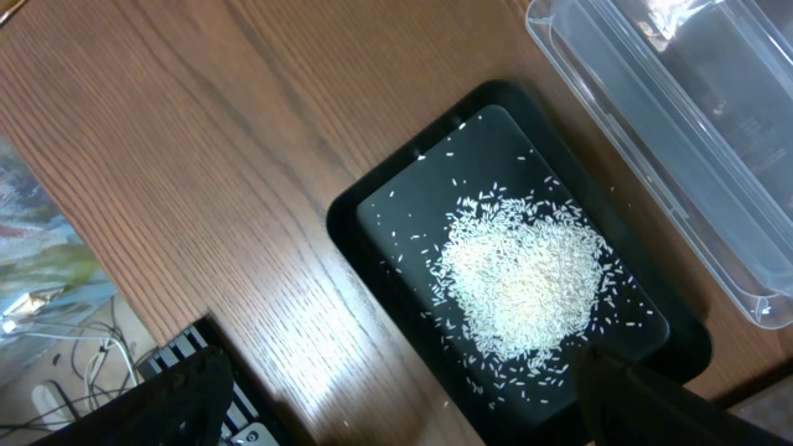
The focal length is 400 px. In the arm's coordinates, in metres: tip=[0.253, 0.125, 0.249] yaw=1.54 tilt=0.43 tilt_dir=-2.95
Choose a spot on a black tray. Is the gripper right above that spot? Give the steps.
Black tray: at (502, 143)
Spot straight below the gripper: (426, 250)
Gap right in the image ≈ 0.063 m
Gap up in the image ≈ 0.093 m
Image right, in the arm's axes = (cos(yaw), sin(yaw)) = (cos(1.54), sin(1.54)) = (0.031, 1.000)
Image up, in the arm's axes = (-sin(yaw), cos(yaw)) = (-1.000, 0.031)
Move = gap right × image right + gap up × image up = 0.063 × (0.031, 1.000) + 0.093 × (-1.000, 0.031) = (-0.091, 0.066) m
Target = tip + move = (0.253, 0.125) + (-0.091, 0.066) = (0.162, 0.191) m
Distance to move = √((-0.091)² + 0.066²) = 0.112 m
Lined up (within 0.02 m)? 0.112 ≥ 0.02, so no
